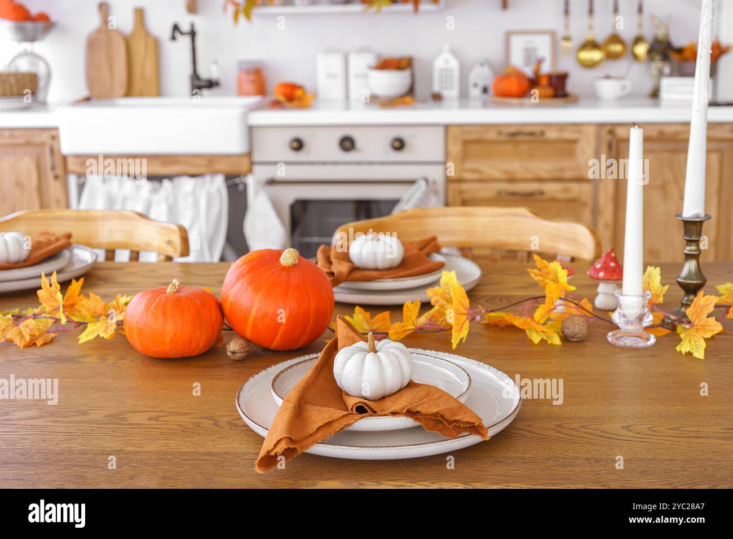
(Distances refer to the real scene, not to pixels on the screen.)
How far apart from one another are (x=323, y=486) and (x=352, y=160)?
7.46 ft

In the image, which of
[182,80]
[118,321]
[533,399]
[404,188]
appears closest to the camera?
[533,399]

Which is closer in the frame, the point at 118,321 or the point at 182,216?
the point at 118,321

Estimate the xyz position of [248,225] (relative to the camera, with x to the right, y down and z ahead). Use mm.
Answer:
(-402, -149, 2865)

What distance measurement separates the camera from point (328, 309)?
0.98m

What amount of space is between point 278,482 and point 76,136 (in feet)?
8.21

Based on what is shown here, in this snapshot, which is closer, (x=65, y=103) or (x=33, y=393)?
(x=33, y=393)

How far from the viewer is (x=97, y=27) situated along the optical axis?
11.1 feet

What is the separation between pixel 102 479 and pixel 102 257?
7.12ft

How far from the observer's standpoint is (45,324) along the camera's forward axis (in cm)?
106

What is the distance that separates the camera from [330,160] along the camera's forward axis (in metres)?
2.87

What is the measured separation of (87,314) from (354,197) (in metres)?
1.86

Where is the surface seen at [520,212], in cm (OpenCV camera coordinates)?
(31, -11, 168)

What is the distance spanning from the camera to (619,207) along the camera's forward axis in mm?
2848

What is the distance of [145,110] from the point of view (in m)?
2.83

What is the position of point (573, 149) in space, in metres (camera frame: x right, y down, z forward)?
(0.69, -0.40, 2.80)

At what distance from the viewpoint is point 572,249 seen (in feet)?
5.22

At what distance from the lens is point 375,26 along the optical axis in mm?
3334

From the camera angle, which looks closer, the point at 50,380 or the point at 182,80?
the point at 50,380

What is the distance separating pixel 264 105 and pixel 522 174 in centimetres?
98

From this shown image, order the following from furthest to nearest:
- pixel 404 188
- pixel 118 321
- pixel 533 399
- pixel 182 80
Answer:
1. pixel 182 80
2. pixel 404 188
3. pixel 118 321
4. pixel 533 399

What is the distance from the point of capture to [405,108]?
9.38 feet

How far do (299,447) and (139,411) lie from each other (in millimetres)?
217
